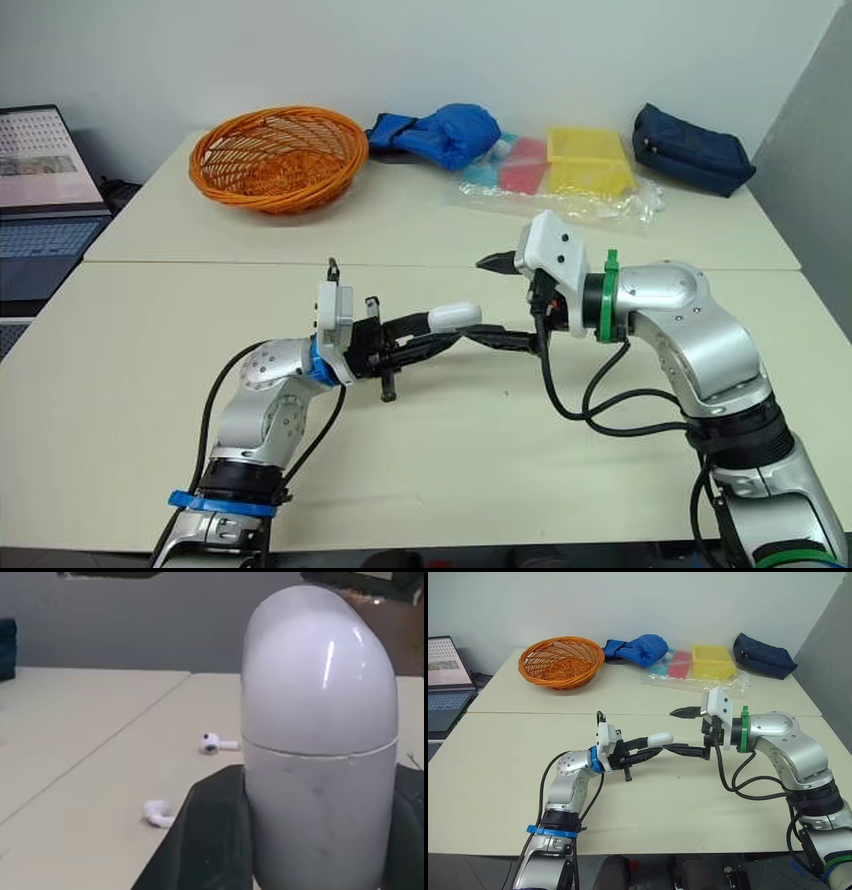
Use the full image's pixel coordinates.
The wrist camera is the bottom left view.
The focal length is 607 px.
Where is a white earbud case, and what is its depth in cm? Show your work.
Location: (319, 765)
Opposite edges: (242, 752), (396, 752)
Apparent size = 396 - 242 = 154 px
True size ≈ 2.0 cm
Distance from the camera = focal length · true size / apparent size = 607 · 2.0 / 154 = 7.9 cm
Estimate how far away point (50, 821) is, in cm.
37.3
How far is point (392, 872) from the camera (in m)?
0.081
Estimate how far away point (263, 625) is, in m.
0.086
